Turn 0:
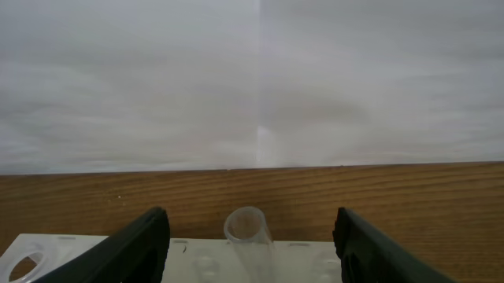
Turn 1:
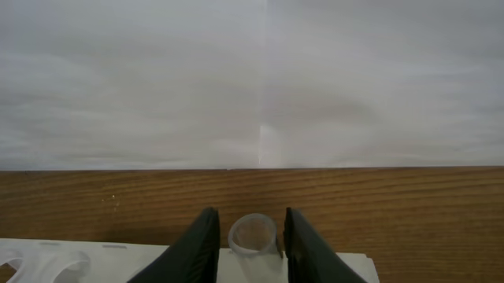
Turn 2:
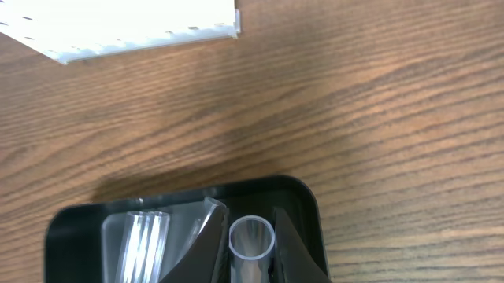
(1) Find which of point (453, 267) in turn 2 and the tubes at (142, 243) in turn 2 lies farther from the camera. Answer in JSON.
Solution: {"value": "tubes at (142, 243) in turn 2"}
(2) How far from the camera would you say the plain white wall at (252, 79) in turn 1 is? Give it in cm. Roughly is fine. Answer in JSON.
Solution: {"value_cm": 23}
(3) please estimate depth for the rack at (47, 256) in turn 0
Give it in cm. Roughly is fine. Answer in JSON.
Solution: {"value_cm": 13}
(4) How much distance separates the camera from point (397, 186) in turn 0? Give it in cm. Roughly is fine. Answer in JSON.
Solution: {"value_cm": 28}
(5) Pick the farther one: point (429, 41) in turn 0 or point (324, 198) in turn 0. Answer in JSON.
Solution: {"value": "point (324, 198) in turn 0"}
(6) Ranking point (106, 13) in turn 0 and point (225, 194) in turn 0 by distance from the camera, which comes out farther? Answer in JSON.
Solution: {"value": "point (225, 194) in turn 0"}
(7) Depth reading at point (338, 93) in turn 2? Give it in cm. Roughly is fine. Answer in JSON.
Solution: {"value_cm": 20}
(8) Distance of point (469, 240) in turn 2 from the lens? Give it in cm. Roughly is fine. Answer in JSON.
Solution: {"value_cm": 17}
